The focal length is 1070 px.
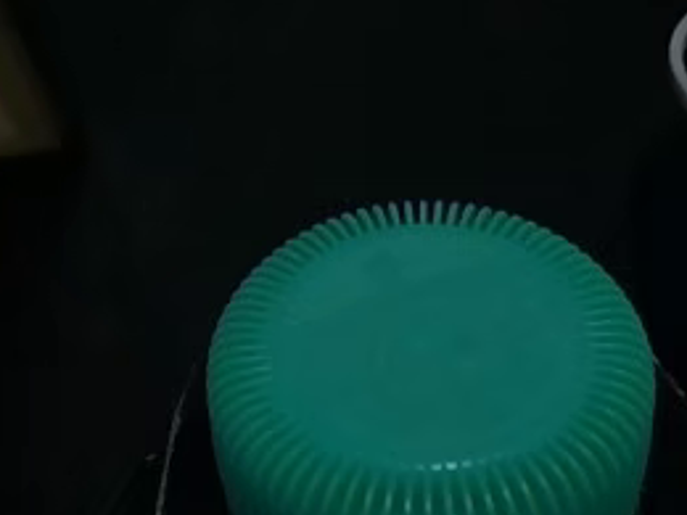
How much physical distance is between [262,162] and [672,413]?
0.433 m

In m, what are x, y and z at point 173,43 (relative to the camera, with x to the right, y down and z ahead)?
(-0.086, -0.108, 0.526)

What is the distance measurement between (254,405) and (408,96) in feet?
1.543

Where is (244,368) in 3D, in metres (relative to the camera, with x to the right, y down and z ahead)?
(-0.007, 0.007, 0.072)

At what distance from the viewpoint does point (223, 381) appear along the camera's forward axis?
72mm

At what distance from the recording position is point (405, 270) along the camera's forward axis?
78 mm

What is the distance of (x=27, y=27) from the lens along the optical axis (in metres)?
0.384

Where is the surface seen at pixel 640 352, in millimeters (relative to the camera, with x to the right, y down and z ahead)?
(20, 6, 74)

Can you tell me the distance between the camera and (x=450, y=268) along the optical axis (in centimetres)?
7.8

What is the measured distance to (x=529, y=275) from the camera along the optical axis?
0.077 meters

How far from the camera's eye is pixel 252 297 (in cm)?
7.7

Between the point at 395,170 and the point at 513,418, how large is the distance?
0.450 metres

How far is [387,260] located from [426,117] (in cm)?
45.5

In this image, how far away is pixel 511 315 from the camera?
74 mm

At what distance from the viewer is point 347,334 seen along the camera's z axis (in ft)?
0.241

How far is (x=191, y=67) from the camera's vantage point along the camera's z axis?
0.522 metres
